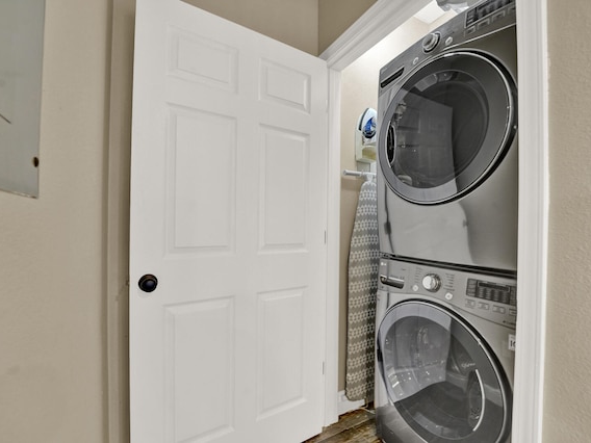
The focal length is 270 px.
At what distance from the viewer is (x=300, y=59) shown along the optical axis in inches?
57.4

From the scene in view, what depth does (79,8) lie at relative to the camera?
79cm

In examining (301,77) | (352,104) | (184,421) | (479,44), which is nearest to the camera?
(479,44)

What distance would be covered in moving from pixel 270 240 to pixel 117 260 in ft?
2.17

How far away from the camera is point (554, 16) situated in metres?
0.62

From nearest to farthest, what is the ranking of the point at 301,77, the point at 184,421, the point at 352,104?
1. the point at 184,421
2. the point at 301,77
3. the point at 352,104

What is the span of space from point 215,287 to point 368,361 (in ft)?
3.67

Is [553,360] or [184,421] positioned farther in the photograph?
[184,421]

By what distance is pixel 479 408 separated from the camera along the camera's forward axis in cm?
98

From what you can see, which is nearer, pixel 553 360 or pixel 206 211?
pixel 553 360

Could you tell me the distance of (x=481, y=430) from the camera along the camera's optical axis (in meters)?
0.95

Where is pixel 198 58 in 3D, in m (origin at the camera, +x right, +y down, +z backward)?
(-0.42, -0.71, -1.19)

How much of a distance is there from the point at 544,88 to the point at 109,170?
4.69 feet

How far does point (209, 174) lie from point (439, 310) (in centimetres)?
111

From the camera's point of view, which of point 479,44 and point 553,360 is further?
point 479,44

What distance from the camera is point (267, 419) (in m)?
1.34

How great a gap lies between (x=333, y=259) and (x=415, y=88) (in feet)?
3.11

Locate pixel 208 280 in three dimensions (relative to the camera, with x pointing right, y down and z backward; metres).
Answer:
(-0.38, 0.26, -1.21)

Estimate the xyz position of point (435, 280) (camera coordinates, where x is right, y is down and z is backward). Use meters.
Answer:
(0.56, 0.24, -1.11)

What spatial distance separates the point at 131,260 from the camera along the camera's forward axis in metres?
1.05

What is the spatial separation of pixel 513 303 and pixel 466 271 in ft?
0.57

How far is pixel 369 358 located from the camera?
173 centimetres

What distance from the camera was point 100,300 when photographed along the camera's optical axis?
1043 millimetres
